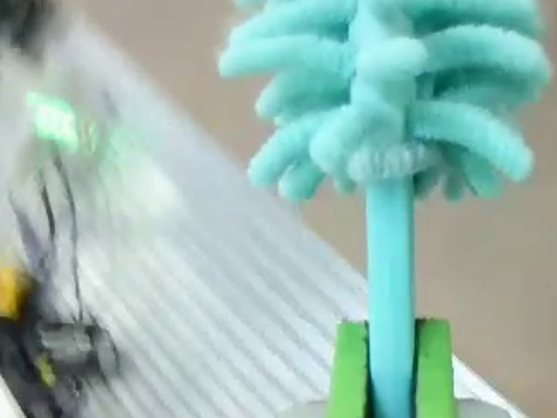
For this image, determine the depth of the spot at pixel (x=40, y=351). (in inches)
Approx. 38 in
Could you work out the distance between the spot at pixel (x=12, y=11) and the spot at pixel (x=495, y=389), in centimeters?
Approx. 237 cm
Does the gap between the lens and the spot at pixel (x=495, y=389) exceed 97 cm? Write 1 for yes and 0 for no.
0
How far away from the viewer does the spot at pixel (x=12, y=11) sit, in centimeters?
Approx. 227 cm
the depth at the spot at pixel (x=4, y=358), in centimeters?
Approx. 98 cm
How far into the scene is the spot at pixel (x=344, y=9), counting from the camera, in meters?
Approx. 0.12 m
